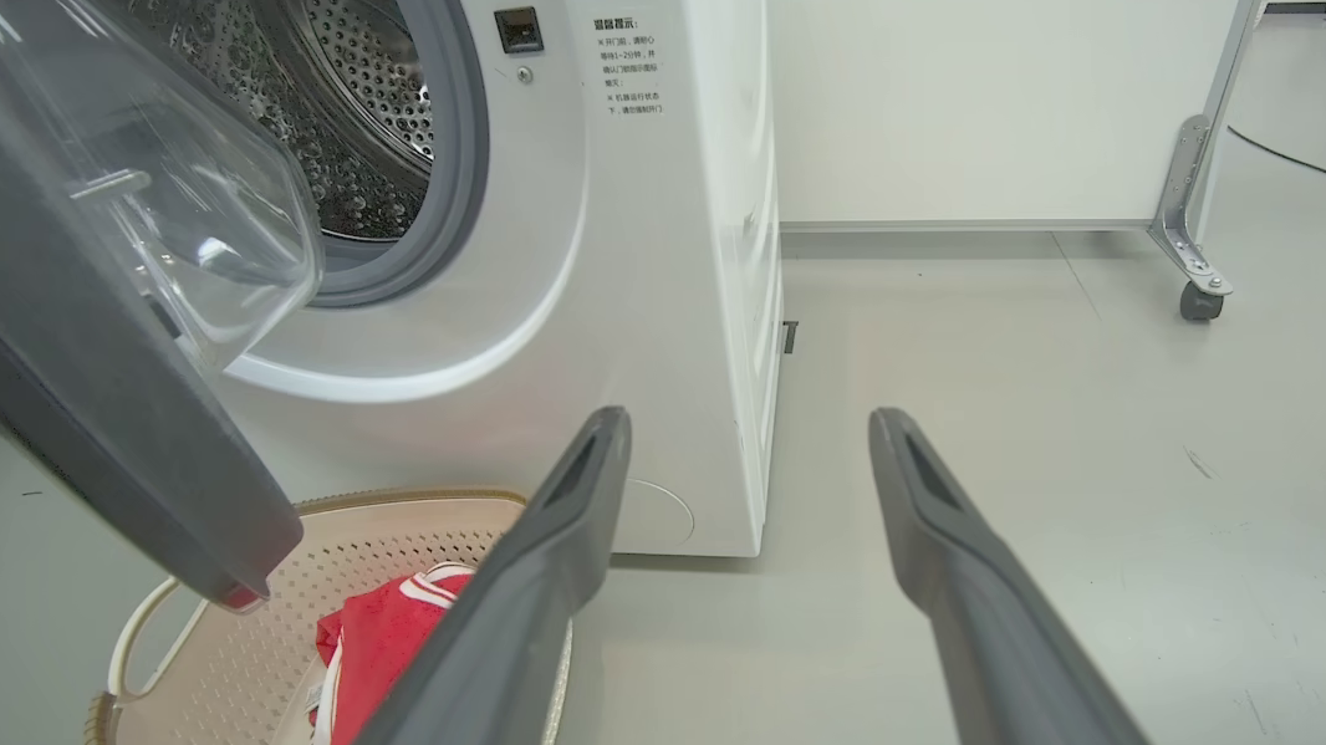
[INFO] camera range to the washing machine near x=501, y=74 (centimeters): 33.0
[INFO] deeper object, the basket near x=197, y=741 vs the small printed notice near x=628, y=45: basket
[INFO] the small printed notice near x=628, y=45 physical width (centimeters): 3.3
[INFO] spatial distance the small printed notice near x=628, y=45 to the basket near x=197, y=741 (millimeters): 541
